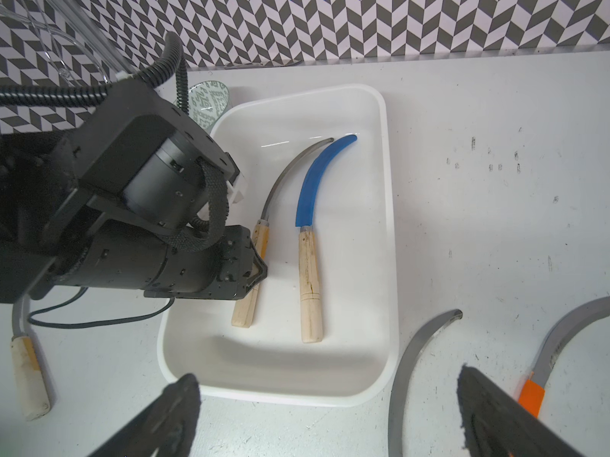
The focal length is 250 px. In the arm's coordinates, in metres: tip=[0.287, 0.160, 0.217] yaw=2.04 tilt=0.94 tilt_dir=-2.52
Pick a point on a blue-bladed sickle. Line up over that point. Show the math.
Blue-bladed sickle: at (310, 190)
Where the gripper would land: (350, 377)
Error right in the image ≈ -0.041 m
Error up in the image ≈ 0.219 m
Image right, in the arm's axes = (cos(yaw), sin(yaw)) = (cos(2.04), sin(2.04)) = (-0.452, 0.892)
Image up, in the arm's axes = (-sin(yaw), cos(yaw)) = (-0.892, -0.452)
Move = error right × image right + error up × image up = -0.041 × (-0.452, 0.892) + 0.219 × (-0.892, -0.452) = (-0.177, -0.136) m
Goal = tip + move = (0.287, 0.160) + (-0.177, -0.136) = (0.110, 0.024) m
Length of the move = √((-0.177)² + (-0.136)²) = 0.223 m
Lined up before the move (within 0.02 m)? 0.223 ≥ 0.02, so no
